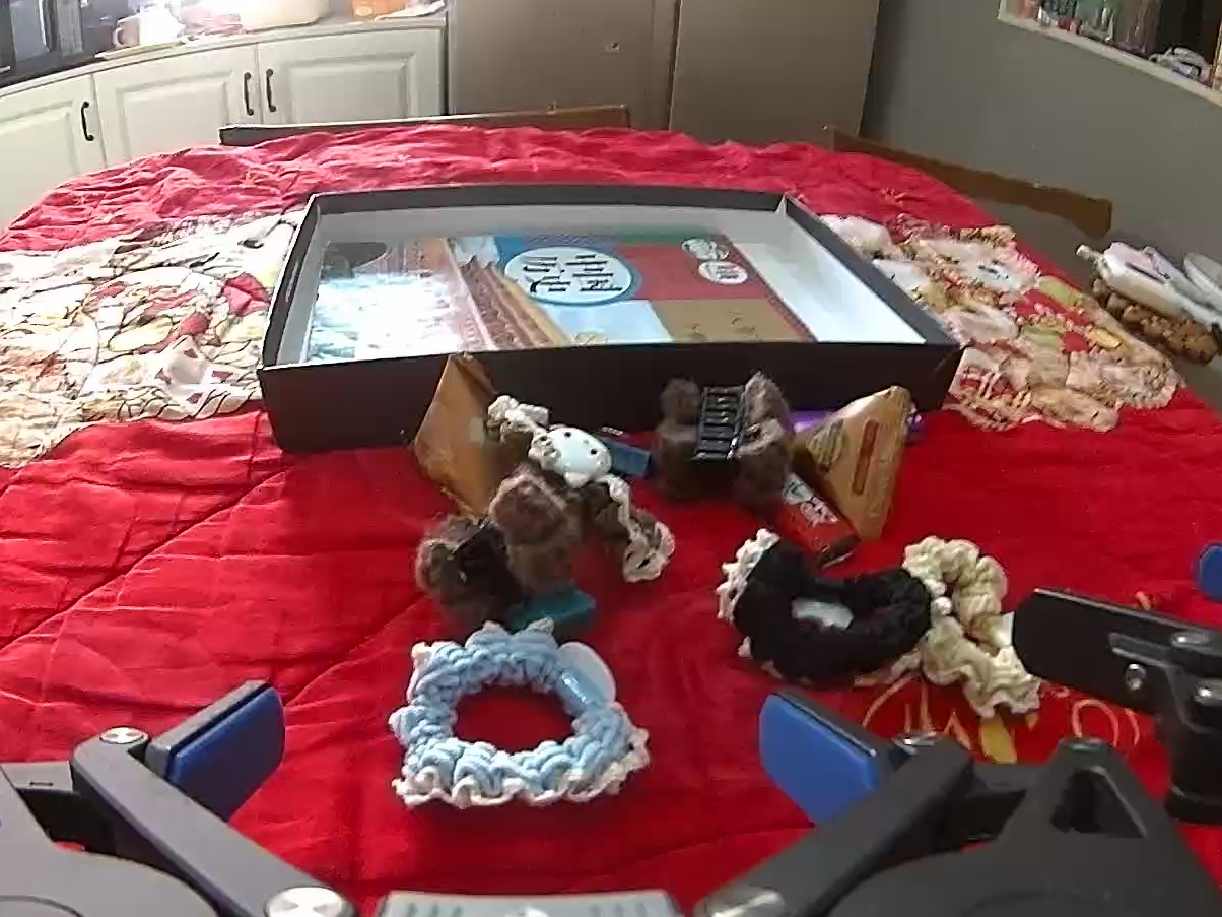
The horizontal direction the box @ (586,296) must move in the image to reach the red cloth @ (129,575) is left.
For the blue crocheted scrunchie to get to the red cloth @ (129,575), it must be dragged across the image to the left.
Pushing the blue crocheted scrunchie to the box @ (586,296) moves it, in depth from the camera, farther
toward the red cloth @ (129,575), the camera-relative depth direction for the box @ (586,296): closer
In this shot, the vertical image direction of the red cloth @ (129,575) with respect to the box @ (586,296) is down.
